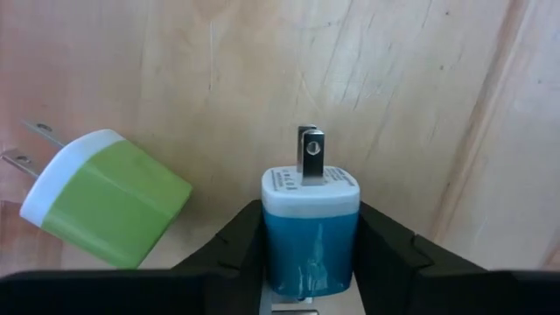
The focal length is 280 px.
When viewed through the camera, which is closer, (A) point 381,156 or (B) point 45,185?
(B) point 45,185

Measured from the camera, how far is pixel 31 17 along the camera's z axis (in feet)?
0.284

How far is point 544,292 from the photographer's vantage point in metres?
0.035

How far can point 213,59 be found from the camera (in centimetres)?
9.3

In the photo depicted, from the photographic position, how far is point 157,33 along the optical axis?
90 millimetres

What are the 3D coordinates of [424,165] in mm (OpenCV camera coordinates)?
(54, 2, 108)

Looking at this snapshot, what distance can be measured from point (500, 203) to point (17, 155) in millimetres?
182

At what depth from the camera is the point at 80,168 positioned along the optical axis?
7.3 centimetres

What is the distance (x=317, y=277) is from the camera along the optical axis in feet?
0.262

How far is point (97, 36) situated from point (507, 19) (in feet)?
0.448

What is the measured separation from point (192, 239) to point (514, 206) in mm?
130

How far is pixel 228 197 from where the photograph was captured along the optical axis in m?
0.105

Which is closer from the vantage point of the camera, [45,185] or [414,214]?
[45,185]

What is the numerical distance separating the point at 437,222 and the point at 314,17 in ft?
0.302

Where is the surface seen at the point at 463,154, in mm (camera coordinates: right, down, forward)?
(69, -2, 108)

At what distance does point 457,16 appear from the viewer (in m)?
0.095

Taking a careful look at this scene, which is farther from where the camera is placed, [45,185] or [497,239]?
[497,239]
